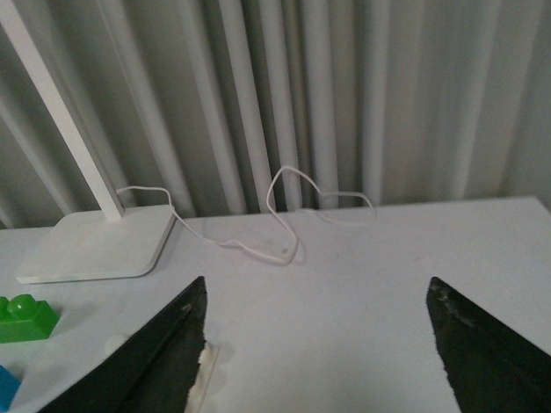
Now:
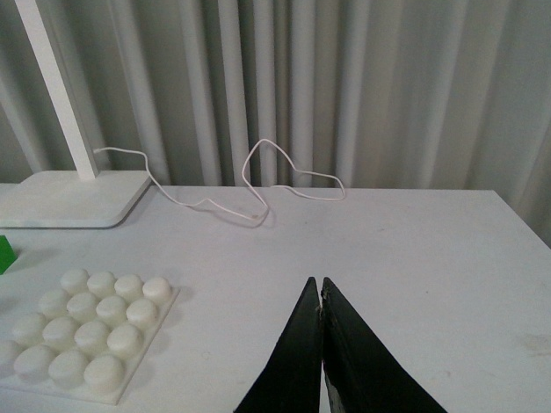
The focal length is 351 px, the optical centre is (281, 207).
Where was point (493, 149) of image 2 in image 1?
[532, 150]
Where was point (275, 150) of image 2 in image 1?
[298, 176]
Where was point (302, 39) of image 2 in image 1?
[318, 62]
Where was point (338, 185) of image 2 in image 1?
[367, 204]
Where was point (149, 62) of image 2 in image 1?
[161, 99]
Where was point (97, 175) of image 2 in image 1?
[122, 214]
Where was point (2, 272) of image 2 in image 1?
[47, 336]
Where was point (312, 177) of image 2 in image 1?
[339, 197]
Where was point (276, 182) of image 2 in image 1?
[301, 204]
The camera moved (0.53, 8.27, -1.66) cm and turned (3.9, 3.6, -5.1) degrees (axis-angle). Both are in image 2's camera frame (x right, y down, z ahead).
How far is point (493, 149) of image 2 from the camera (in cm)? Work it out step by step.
Match in image 1: (532, 150)
Lens distortion: small
Without the rotation = (532, 150) rotated by (-3.9, -3.6, 5.1) degrees = (501, 197)
Parallax in y = 197 - 149 = 48 px
Pixels from centre = 197 - 207 = -10 px
Depth = (focal length * move down - pixels from centre * move ahead) / parallax = (351 * 8.27 - (-10) * (-1.66)) / 48 = (2902.77 - 16.6) / 48 = 2886.17 / 48 = 60.1 cm
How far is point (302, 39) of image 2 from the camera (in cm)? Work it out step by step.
Match in image 1: (318, 62)
Lens distortion: small
Without the rotation = (318, 62) rotated by (-3.9, -3.6, 5.1) degrees = (306, 93)
Parallax in y = 93 - 39 = 54 px
Pixels from centre = 93 - 207 = -114 px
Depth = (focal length * move down - pixels from centre * move ahead) / parallax = (351 * 8.27 - (-114) * (-1.66)) / 54 = (2902.77 - 189.24) / 54 = 2713.53 / 54 = 50.3 cm
